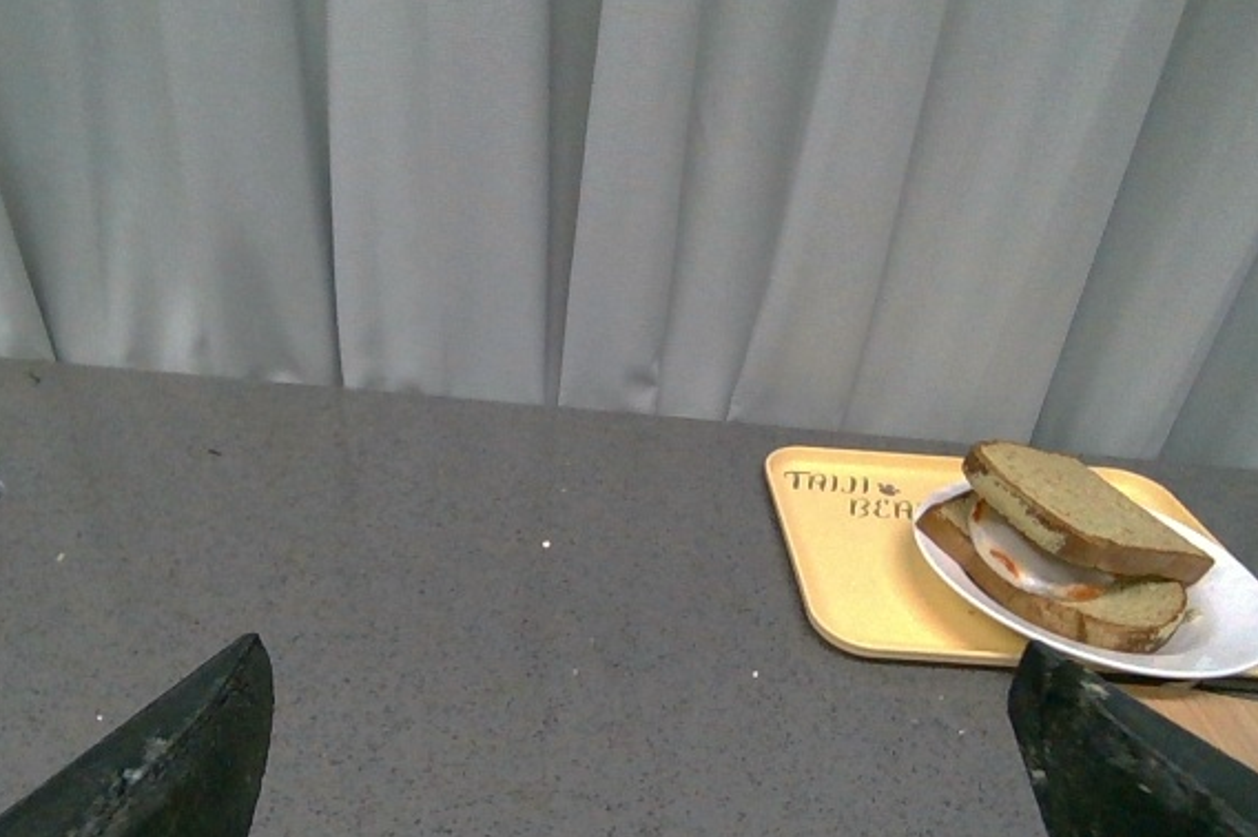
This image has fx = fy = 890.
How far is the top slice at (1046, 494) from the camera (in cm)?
50.3
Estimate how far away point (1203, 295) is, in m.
0.66
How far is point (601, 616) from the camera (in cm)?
52.7
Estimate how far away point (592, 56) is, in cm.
60.8
